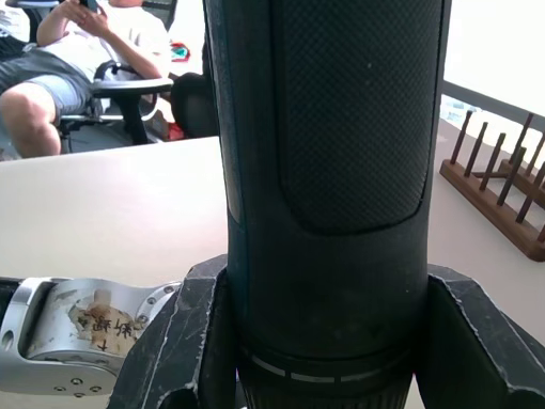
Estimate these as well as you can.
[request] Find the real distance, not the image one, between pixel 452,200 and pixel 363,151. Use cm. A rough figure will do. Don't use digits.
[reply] fifty-four centimetres
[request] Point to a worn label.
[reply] 98,319
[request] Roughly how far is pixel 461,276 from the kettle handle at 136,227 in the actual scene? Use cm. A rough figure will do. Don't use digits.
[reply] not found
